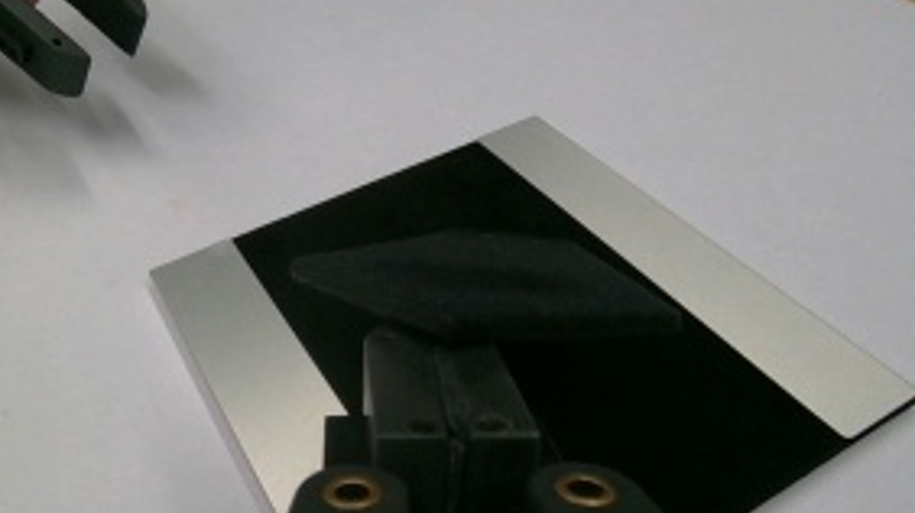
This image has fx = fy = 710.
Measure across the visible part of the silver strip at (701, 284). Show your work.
Actual size ~ 15.9 cm
Edges: (491, 133), (886, 417)
Apparent size = sqrt((886 - 491)**2 + (417 - 133)**2) = 486 px
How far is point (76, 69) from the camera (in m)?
0.25
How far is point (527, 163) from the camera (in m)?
0.26
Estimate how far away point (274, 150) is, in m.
0.28
